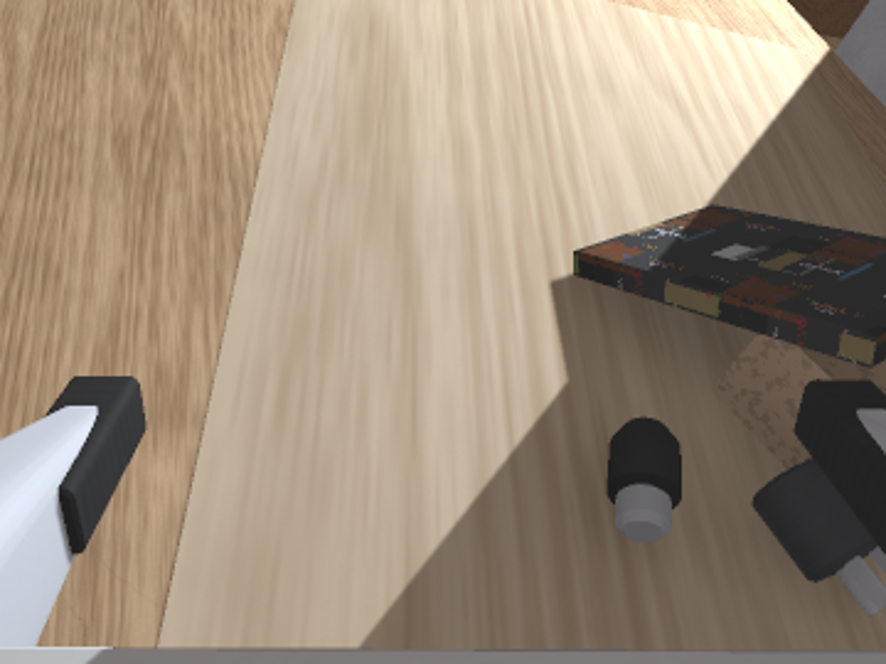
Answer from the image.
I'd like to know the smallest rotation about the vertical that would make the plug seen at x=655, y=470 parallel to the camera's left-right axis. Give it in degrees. about 78 deg
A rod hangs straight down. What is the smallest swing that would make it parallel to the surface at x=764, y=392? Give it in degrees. about 0 deg
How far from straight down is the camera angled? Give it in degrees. about 44 deg
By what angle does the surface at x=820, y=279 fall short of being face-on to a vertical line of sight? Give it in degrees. about 31 deg
